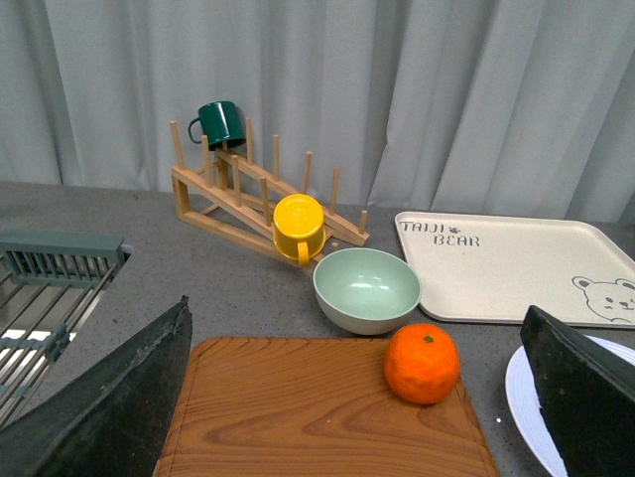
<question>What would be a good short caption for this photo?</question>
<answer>A robot gripper hovers over a table of colourful kitchenware and a bright orange.</answer>
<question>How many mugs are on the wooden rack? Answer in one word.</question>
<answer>Two</answer>
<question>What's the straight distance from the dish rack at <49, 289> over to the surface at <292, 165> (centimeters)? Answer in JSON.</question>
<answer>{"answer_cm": 45.0}</answer>
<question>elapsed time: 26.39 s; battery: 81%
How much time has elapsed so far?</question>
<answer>So far, 26.39 s have elapsed.</answer>
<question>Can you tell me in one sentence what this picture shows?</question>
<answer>A robot's gripper reaches over a grey tabletop holding a wooden board, an orange fruit, a green bowl, a wooden rack with mugs, a cream tray and a white plate, with a pale curtain behind.</answer>
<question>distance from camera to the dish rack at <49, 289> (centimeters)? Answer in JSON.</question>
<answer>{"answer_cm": 61.0}</answer>
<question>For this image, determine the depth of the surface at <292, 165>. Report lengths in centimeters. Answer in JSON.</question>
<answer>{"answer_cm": 74.5}</answer>
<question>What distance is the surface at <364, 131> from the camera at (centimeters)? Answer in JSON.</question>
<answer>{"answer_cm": 70.3}</answer>
